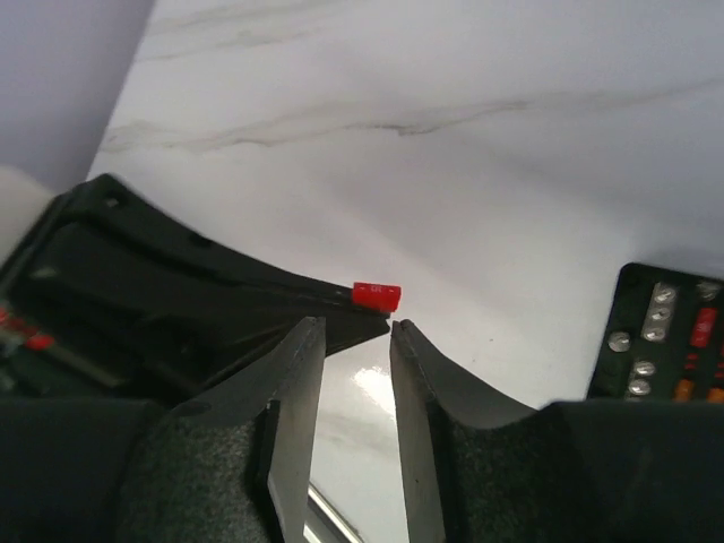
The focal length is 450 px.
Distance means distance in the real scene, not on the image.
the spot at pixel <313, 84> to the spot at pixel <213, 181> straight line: 14.2cm
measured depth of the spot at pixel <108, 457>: 3.1cm
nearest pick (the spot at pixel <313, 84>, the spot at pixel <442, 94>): the spot at pixel <442, 94>
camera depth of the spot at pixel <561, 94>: 28.1cm
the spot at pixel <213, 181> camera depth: 44.4cm
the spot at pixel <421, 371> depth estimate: 9.5cm
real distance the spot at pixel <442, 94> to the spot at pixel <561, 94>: 8.2cm
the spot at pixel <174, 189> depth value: 47.5cm
